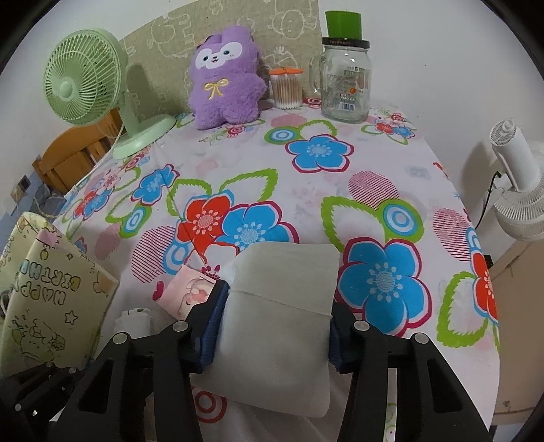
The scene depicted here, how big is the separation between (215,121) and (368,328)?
36.3 centimetres

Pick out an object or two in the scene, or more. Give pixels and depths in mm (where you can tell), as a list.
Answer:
- green desk fan [85,78]
- white fan [520,190]
- purple plush toy [223,78]: 267 mm
- green lid [344,25]
- pale grey soft pack [282,306]: 88 mm

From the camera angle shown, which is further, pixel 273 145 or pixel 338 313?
pixel 273 145

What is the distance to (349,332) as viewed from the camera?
75 mm

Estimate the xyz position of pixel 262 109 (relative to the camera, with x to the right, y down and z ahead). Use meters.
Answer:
(-0.015, -0.235, 0.349)

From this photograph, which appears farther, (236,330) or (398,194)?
(398,194)

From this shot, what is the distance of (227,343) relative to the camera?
0.082 m

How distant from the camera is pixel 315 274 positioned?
3.54 inches

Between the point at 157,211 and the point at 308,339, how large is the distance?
0.208m

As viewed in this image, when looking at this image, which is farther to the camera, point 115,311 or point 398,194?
point 398,194

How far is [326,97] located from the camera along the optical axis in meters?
0.266

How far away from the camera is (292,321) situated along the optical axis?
0.084 meters

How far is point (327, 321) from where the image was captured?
0.272ft

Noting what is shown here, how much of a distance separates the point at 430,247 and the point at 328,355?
13.6 centimetres

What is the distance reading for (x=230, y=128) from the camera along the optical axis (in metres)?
0.316

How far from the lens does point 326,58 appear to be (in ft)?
0.720

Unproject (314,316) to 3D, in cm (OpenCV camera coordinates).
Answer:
(1.9, 3.6, 8.4)

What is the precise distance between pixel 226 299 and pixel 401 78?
0.505m
